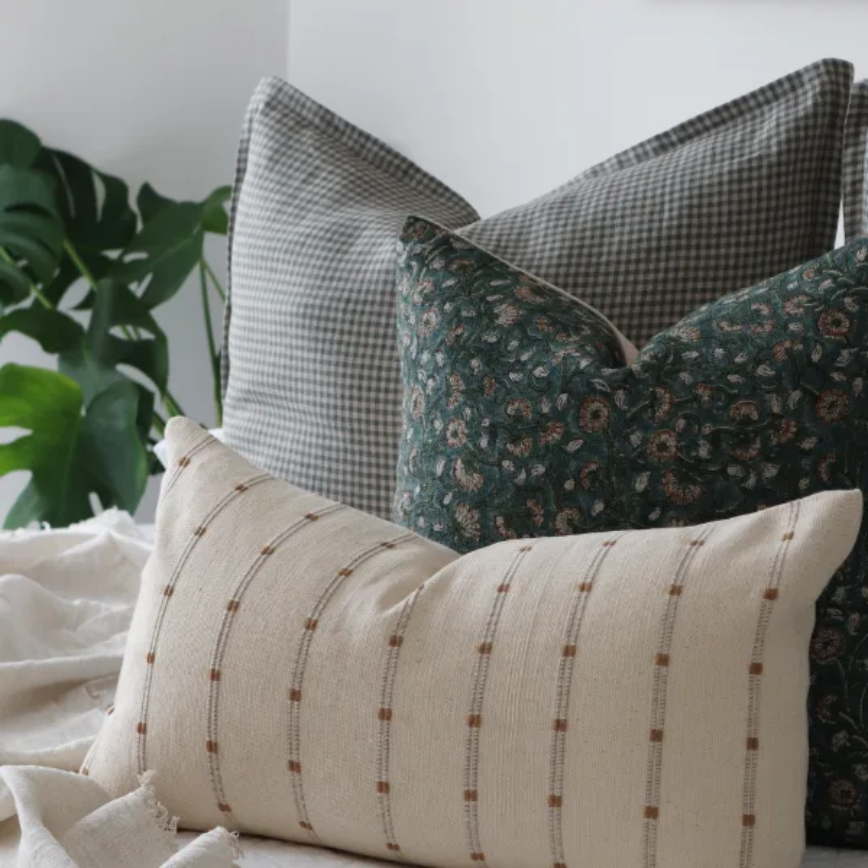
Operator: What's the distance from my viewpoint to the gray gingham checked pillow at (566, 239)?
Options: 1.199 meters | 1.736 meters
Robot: 1.736 meters
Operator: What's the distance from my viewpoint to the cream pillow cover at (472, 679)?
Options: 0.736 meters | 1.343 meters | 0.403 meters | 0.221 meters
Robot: 1.343 meters
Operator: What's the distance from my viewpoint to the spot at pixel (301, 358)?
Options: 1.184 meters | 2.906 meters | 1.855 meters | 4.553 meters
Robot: 1.855 meters
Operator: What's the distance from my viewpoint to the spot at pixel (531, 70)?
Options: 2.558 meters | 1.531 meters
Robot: 2.558 meters
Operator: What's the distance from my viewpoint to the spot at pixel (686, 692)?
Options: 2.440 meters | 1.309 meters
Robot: 1.309 meters
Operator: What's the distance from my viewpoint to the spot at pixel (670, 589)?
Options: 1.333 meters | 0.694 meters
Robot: 1.333 meters
